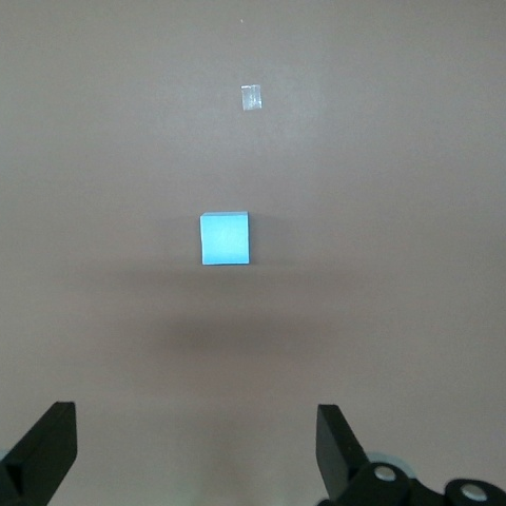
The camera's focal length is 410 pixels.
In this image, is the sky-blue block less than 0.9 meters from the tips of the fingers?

yes

